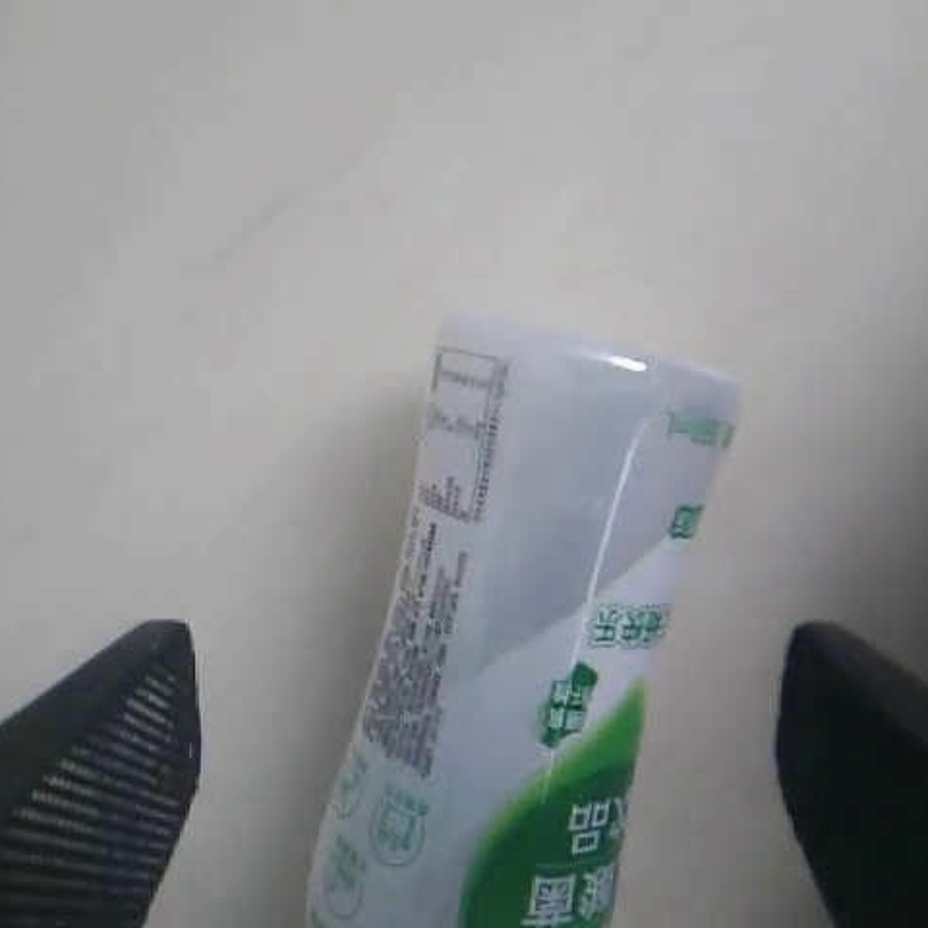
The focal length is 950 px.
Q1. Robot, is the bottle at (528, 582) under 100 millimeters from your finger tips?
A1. Yep.

